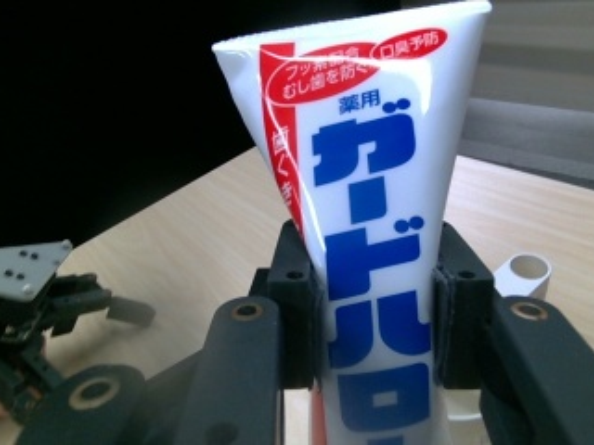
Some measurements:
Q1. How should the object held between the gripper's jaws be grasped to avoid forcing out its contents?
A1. Gently, with light pressure.

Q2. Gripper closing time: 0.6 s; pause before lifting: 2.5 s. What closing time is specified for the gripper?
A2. The specified gripper closing time is 0.6 s.

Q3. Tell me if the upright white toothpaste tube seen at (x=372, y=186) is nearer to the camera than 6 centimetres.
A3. No.

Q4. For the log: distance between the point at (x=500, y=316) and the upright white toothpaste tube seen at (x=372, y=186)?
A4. Roughly 3.2 centimetres.

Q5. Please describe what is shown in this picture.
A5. A dark gripper holds a white toothpaste tube with blue and red Japanese markings above a light wooden surface.

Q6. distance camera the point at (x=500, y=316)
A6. Roughly 6.7 centimetres.

